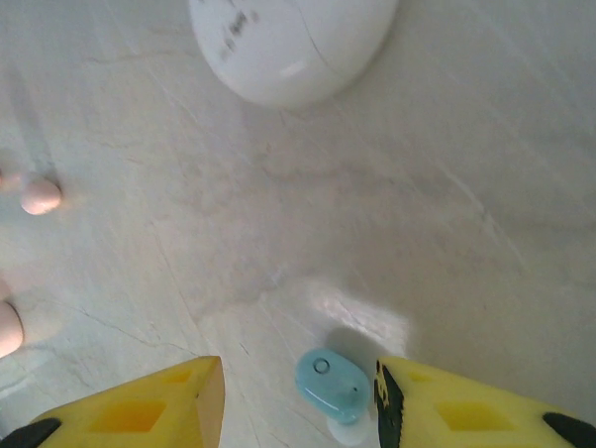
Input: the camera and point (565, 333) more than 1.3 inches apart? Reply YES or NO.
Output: YES
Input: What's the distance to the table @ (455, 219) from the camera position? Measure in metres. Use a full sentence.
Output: The table @ (455, 219) appears at a camera distance of 0.085 metres.
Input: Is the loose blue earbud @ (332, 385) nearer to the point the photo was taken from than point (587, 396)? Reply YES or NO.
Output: NO
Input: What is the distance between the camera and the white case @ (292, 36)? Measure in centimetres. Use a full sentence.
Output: Along the camera's viewing axis, the white case @ (292, 36) is 7.5 centimetres out.
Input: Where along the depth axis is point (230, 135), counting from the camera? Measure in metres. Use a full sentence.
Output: The estimated depth of point (230, 135) from the camera is 0.117 metres.
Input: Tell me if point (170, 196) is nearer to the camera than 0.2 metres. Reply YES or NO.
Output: YES
